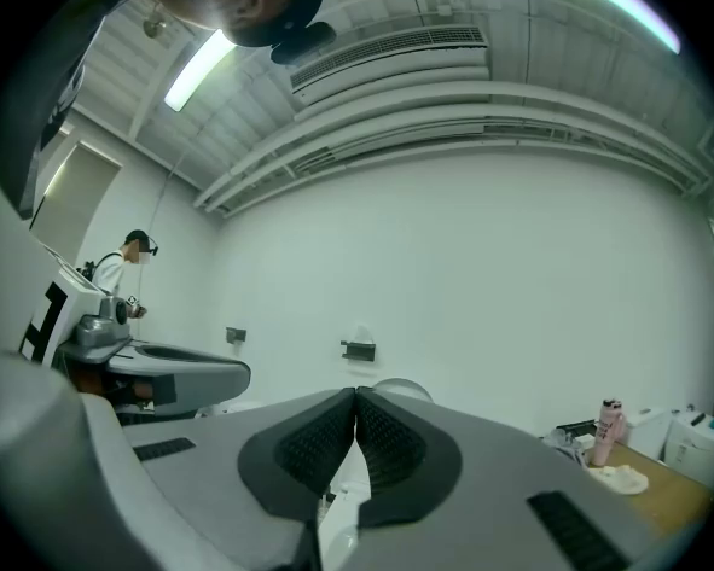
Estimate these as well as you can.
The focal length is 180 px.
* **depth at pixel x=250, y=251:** 1.75 meters
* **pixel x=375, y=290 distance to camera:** 1.09 meters
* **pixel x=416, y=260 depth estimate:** 1.05 meters
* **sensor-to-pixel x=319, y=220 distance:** 1.47 meters
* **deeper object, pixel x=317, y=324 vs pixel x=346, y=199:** pixel x=346, y=199
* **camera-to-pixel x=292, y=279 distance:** 1.38 meters
